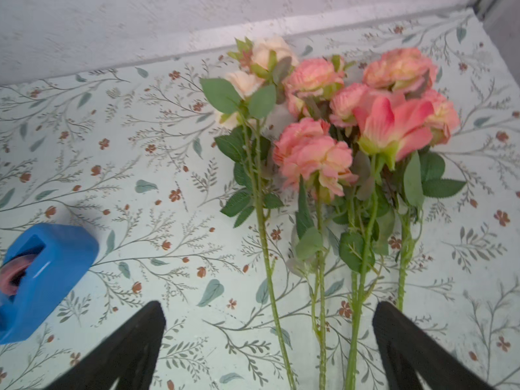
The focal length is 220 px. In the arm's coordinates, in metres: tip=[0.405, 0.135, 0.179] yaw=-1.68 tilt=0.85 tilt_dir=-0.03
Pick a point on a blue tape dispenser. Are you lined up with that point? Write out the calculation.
Blue tape dispenser: at (50, 257)
Spot straight below the gripper: (284, 298)
Offset right in the picture ≈ -0.241 m
Offset up in the picture ≈ 0.036 m
Picture right, in the arm's axes = (cos(yaw), sin(yaw)) = (cos(-1.68), sin(-1.68)) = (-0.109, -0.994)
Picture up, in the arm's axes = (-sin(yaw), cos(yaw)) = (0.994, -0.109)
Move = offset right × picture right + offset up × picture up = -0.241 × (-0.109, -0.994) + 0.036 × (0.994, -0.109) = (0.062, 0.236) m
Target = tip + move = (0.405, 0.135) + (0.062, 0.236) = (0.467, 0.371) m
Distance to move = √(0.062² + 0.236²) = 0.244 m
Lined up (within 0.02 m)? 0.244 ≥ 0.02, so no
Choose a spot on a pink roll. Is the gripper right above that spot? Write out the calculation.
Pink roll: at (11, 272)
Spot straight below the gripper: (284, 298)
Offset right in the picture ≈ -0.270 m
Offset up in the picture ≈ 0.022 m
Picture right, in the arm's axes = (cos(yaw), sin(yaw)) = (cos(-1.68), sin(-1.68)) = (-0.109, -0.994)
Picture up, in the arm's axes = (-sin(yaw), cos(yaw)) = (0.994, -0.109)
Move = offset right × picture right + offset up × picture up = -0.270 × (-0.109, -0.994) + 0.022 × (0.994, -0.109) = (0.051, 0.266) m
Target = tip + move = (0.405, 0.135) + (0.051, 0.266) = (0.456, 0.401) m
Distance to move = √(0.051² + 0.266²) = 0.271 m
Lined up (within 0.02 m)? 0.271 ≥ 0.02, so no
